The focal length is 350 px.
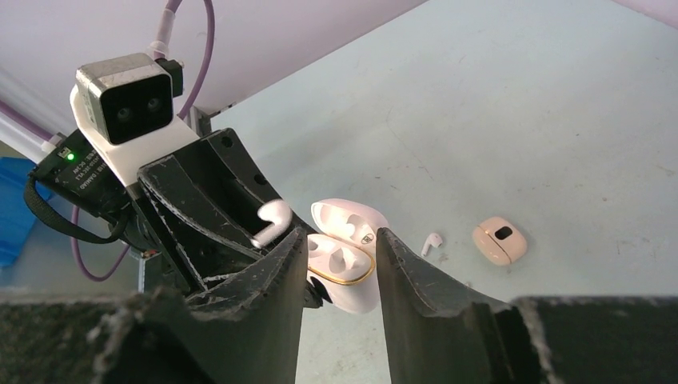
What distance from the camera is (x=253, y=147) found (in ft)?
2.093

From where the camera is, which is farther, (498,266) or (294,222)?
(498,266)

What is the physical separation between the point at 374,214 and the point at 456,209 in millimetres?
293

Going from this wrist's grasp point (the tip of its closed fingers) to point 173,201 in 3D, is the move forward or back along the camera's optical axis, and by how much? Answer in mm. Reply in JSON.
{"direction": "forward", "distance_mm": 41}

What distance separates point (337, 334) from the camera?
39.9cm

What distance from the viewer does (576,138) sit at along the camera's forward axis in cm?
43.2

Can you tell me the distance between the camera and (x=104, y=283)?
0.568 metres

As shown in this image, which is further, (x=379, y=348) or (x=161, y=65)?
(x=379, y=348)

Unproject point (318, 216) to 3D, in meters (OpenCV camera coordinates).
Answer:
(-0.013, 0.013, 0.191)

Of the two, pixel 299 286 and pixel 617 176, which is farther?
pixel 617 176

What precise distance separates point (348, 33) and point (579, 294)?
690mm

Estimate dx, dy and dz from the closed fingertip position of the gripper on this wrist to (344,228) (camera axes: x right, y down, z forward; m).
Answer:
(0.002, 0.001, 0.028)

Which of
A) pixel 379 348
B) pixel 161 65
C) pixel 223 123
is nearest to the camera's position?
pixel 161 65

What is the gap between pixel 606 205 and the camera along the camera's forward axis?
1.238 feet

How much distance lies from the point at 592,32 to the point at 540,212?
0.331 meters

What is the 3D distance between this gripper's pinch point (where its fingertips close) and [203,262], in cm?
10.7

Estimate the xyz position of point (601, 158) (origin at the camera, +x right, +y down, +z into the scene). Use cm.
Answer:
(31.1, -4.1, 40.8)

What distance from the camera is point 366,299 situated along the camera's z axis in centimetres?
16.3

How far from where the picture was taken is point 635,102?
0.433 m

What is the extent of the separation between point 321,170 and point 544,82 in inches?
13.98

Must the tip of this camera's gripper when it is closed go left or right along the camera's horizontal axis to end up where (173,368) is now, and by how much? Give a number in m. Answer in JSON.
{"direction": "left", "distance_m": 0.020}

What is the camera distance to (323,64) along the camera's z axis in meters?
0.709

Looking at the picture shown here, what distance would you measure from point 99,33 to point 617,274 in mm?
862

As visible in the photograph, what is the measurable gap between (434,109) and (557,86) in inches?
6.76

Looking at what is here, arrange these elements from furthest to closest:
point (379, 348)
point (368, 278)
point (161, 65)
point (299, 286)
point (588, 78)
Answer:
point (588, 78) → point (379, 348) → point (161, 65) → point (368, 278) → point (299, 286)

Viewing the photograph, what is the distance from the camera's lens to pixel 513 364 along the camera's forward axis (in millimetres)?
36

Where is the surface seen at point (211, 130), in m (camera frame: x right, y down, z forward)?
(-0.277, -0.131, 0.727)
